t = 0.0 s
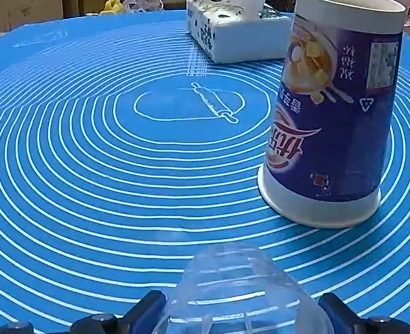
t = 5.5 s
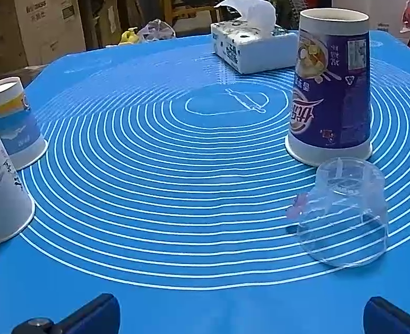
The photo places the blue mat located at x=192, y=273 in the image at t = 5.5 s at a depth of 0.24 m.
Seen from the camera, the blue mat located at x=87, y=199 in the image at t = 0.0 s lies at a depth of 0.24 m.
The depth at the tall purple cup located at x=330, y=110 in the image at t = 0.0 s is 0.18 m.
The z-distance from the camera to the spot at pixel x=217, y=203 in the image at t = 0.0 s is 0.23 m.
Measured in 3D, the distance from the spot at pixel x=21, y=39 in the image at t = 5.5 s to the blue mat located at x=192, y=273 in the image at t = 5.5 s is 1.06 m.
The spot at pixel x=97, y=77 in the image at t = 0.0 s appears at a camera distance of 0.40 m.
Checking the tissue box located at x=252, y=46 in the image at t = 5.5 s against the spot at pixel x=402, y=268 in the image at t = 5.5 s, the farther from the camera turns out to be the tissue box located at x=252, y=46 in the image at t = 5.5 s.
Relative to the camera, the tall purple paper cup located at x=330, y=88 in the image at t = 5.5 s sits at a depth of 0.28 m.
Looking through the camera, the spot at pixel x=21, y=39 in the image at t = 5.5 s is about 1.03 m away.
